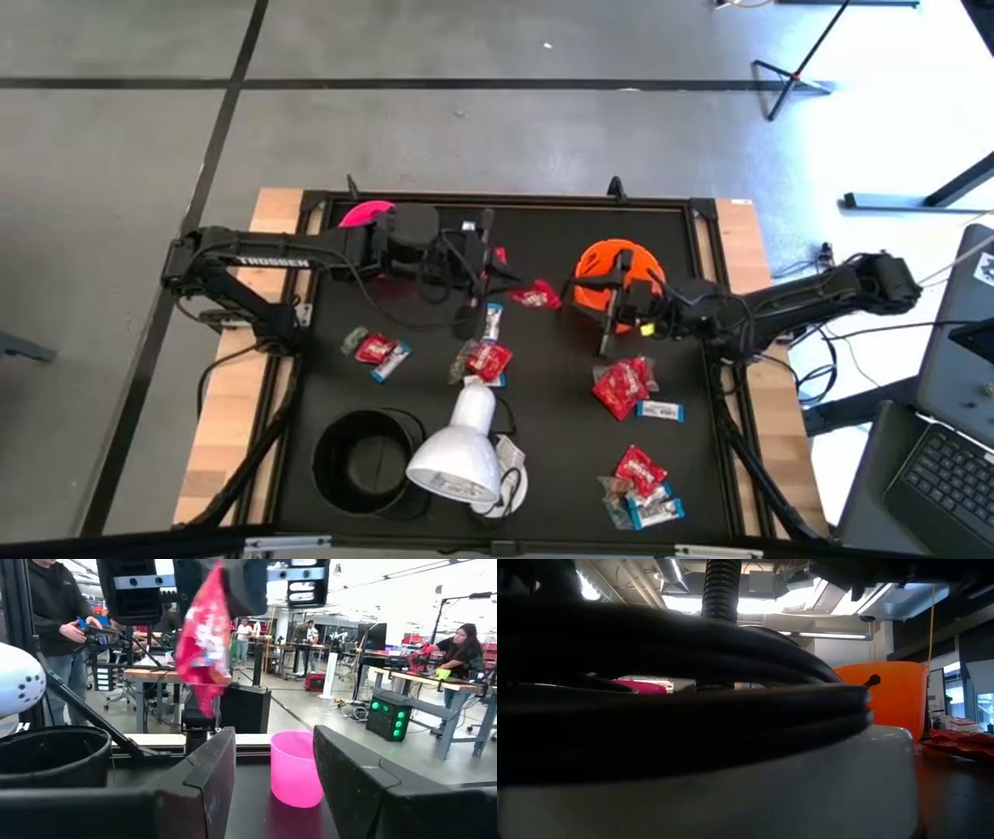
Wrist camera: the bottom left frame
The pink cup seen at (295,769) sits 40.4 cm from the gripper's fingertips.
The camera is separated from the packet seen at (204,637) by 10.8 cm.
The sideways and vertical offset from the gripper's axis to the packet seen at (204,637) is 3.0 cm to the left and 4.1 cm up.
